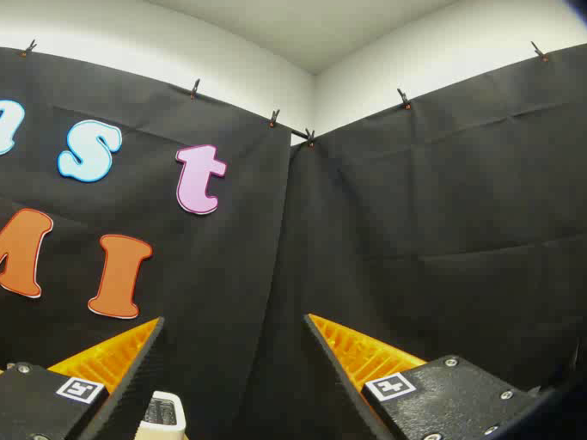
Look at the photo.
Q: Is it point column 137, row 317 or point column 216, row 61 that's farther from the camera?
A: My answer is point column 216, row 61.
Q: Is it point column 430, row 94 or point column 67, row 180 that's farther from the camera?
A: My answer is point column 430, row 94.
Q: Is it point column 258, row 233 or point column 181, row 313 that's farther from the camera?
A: My answer is point column 258, row 233.
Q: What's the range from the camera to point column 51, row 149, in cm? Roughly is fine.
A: About 56 cm from the camera.
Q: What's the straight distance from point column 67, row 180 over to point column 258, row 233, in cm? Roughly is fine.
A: Looks like 61 cm.
